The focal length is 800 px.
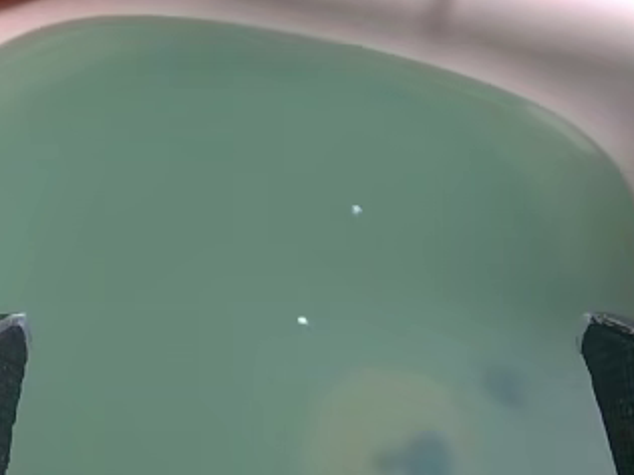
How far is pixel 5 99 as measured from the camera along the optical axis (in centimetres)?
23.9

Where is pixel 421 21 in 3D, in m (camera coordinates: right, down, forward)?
(0.041, -0.086, 0.327)

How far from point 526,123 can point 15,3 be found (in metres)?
0.188

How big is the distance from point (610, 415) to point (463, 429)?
82 mm

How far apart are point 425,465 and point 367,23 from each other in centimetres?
20.0

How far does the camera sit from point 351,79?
0.280m

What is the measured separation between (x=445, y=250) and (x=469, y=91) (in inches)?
3.50

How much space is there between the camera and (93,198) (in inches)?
8.37

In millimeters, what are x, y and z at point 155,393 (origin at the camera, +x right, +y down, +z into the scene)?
(-35, 34, 168)

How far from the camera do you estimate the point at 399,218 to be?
0.744 feet

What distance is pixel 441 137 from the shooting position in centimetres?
26.2

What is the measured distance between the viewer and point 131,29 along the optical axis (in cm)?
28.3

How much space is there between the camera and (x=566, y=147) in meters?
0.271

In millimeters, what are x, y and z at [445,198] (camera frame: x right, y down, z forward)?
(37, -11, 238)

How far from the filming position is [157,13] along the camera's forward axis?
0.299 metres

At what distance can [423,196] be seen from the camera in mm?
236

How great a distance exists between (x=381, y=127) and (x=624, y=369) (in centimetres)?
17.4
